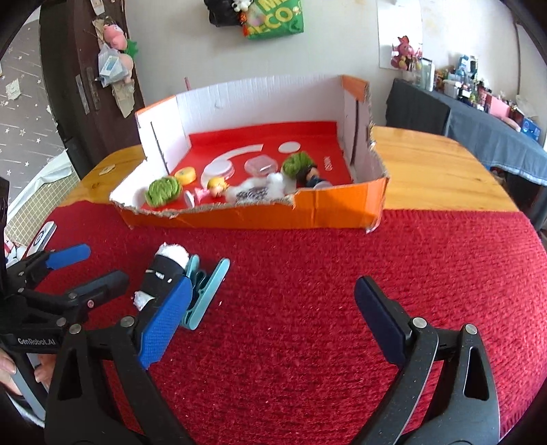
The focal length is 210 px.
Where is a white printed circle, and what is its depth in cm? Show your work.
Location: (287, 147)
Endpoints: (278, 147), (300, 147)
Size in the image = 300 - 278 = 22 px
Real size ~ 3.3 cm
Distance from the camera = focal length * real size / size in the image = 210 * 3.3 / 22 = 31.5 cm
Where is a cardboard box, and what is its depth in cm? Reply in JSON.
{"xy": [170, 124], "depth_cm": 28.9}
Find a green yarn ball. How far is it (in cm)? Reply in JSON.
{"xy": [164, 190], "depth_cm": 21.3}
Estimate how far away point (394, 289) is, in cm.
13.1
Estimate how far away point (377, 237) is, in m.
0.168
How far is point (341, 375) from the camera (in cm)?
9.5
